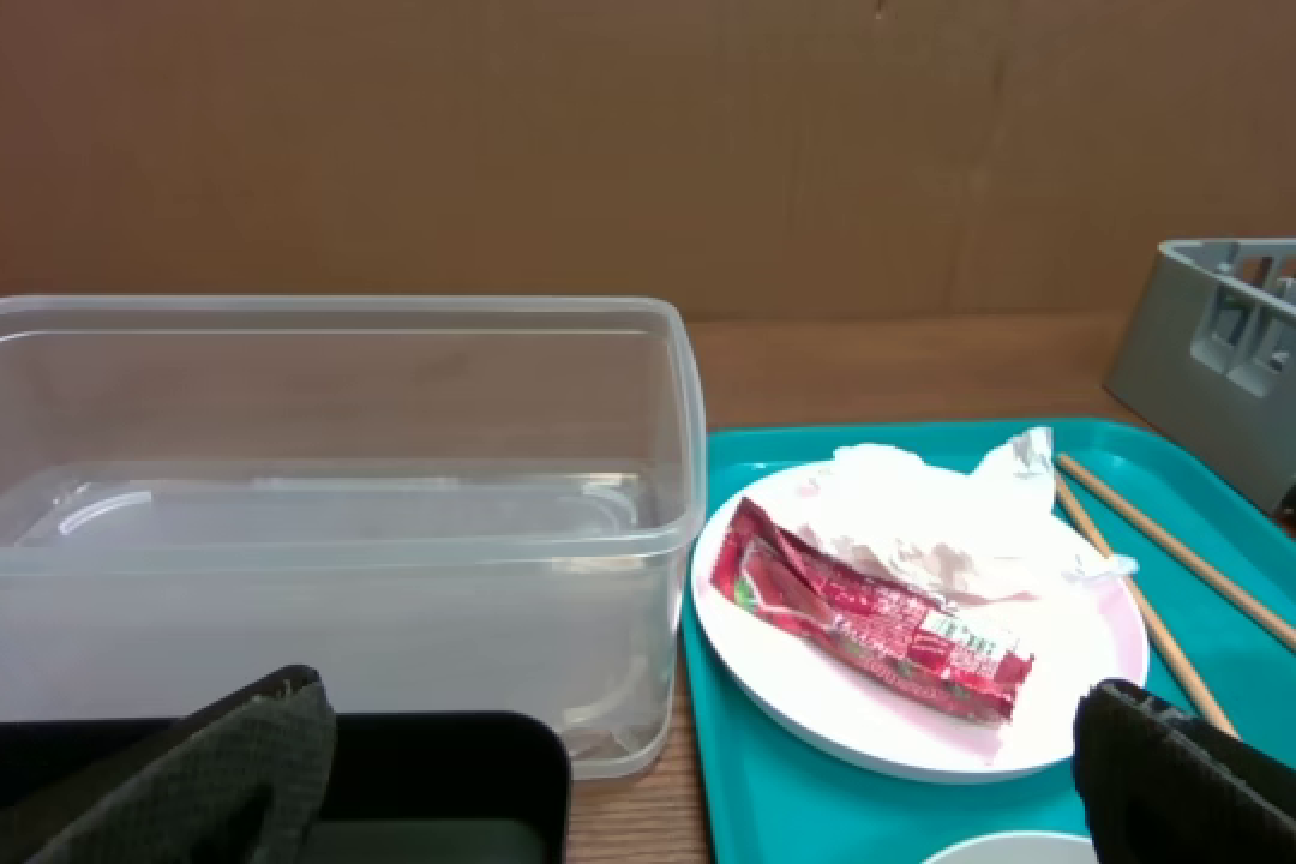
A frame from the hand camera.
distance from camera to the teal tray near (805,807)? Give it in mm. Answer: I'd estimate 267mm.
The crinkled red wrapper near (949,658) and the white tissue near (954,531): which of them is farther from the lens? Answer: That would be the white tissue.
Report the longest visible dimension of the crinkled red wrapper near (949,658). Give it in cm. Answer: Probably 12.9cm.
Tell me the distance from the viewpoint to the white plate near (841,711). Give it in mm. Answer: Roughly 296mm.
